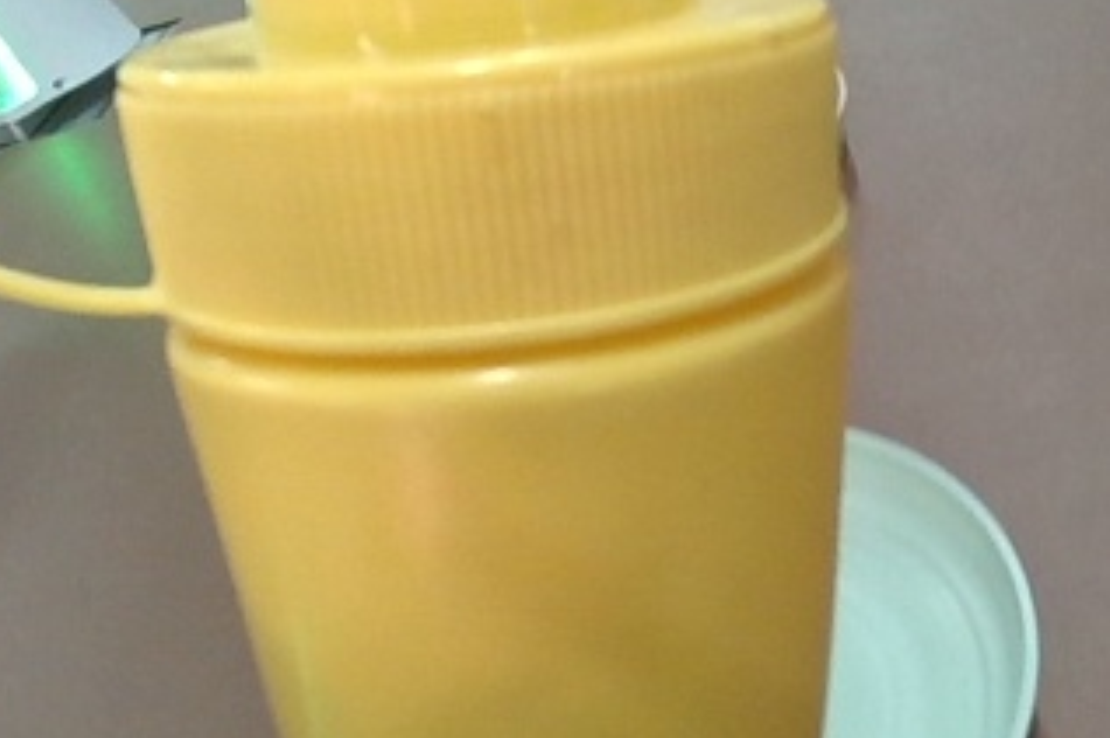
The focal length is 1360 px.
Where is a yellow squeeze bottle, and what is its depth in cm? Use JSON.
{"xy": [495, 204], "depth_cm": 8.5}
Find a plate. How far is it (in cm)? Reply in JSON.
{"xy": [933, 687], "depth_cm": 34.5}
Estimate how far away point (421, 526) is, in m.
0.095
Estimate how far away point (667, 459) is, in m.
0.095
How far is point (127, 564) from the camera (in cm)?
50.8
